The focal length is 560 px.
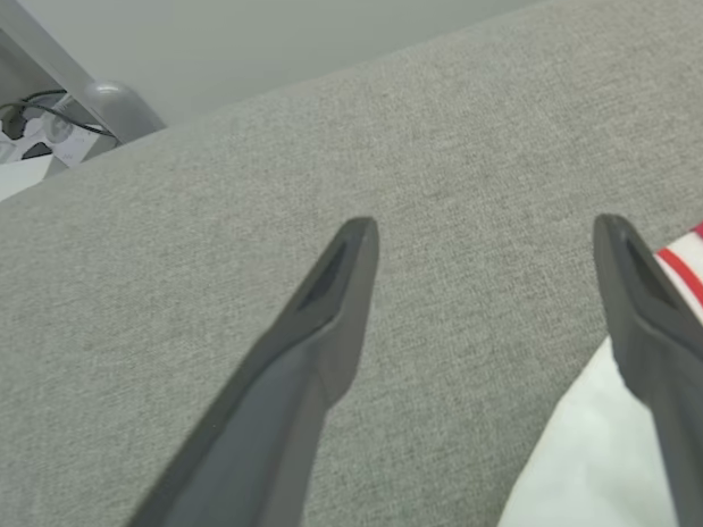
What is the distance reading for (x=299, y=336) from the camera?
0.08 m

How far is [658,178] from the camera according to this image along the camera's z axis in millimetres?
172

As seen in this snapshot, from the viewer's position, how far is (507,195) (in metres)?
0.19

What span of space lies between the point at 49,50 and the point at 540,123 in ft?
1.52

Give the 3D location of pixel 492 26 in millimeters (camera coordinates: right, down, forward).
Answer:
(68, -116, 254)

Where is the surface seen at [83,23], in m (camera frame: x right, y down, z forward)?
(-0.220, -0.200, 0.482)

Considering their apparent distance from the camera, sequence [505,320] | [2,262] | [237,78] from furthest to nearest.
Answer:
[237,78]
[2,262]
[505,320]

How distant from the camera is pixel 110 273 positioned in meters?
0.25

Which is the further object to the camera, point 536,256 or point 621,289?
point 536,256

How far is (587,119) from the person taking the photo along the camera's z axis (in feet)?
0.64

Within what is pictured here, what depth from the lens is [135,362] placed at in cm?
21.6

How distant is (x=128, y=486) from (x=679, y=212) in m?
0.19

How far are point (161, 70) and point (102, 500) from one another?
42.8 centimetres

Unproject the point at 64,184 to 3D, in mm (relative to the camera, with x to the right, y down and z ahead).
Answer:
(-144, -41, 308)

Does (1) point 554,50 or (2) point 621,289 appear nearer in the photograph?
(2) point 621,289

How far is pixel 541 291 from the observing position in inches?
6.66

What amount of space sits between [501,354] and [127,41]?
46.5 centimetres

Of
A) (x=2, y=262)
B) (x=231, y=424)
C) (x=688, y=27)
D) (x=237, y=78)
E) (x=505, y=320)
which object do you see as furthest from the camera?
(x=237, y=78)

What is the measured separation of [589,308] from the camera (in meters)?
0.16

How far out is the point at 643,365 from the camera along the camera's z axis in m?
0.08

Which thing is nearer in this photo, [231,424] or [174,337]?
[231,424]

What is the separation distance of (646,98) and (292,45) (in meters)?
0.39

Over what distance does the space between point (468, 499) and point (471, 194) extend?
99mm
